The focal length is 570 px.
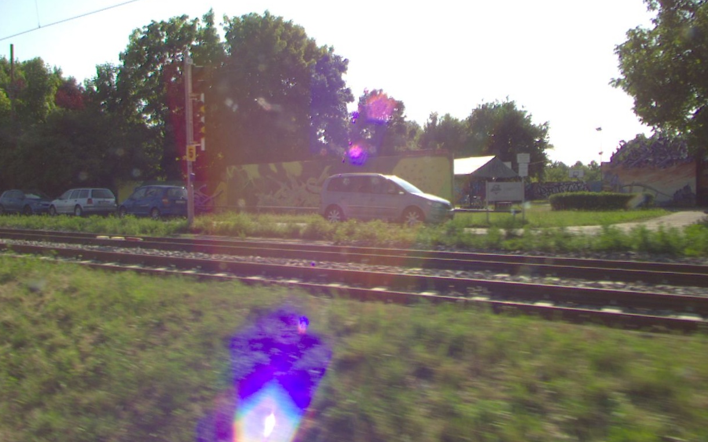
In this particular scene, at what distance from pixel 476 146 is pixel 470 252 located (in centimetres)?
6285

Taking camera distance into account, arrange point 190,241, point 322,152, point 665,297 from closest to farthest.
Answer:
point 665,297 → point 190,241 → point 322,152

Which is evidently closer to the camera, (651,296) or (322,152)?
(651,296)

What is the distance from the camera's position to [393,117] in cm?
5288

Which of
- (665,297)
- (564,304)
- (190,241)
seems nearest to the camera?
(665,297)

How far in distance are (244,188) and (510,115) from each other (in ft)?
149

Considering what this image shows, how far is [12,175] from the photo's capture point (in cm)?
3339

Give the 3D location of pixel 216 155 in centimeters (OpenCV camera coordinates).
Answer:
(-1145, -525, 4647)

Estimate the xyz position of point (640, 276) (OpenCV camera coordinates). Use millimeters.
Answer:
(3568, 665, 7329)

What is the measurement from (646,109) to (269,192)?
19705mm

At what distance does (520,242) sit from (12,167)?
32588mm

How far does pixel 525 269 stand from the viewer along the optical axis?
316 inches

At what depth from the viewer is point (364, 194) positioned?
17.6m

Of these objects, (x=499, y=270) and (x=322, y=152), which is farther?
(x=322, y=152)

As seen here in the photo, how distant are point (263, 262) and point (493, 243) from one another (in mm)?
4437

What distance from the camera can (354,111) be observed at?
55.1 m

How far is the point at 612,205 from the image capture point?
3562 centimetres

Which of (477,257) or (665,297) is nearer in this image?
(665,297)

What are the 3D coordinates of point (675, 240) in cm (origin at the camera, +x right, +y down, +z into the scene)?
(533, 31, 974)

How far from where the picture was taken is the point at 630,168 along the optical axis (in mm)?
41985

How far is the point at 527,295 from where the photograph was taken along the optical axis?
640 centimetres

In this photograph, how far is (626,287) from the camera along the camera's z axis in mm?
6879

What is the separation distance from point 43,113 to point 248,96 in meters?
14.8
